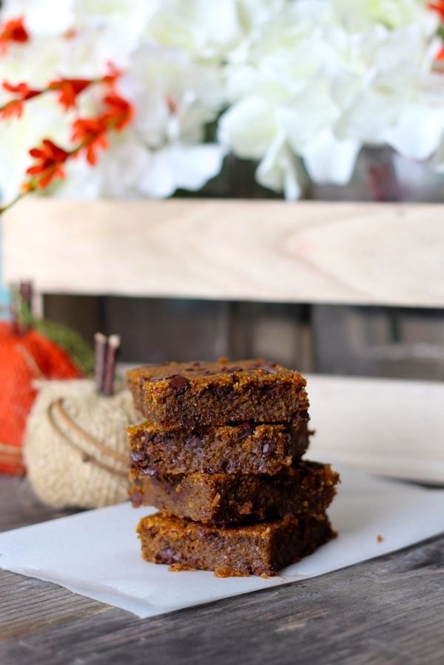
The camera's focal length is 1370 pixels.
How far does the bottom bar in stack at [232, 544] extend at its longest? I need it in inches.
about 2.6 in
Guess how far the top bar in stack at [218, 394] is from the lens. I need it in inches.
about 18.4 in
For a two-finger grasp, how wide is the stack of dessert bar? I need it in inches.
about 2.5 in
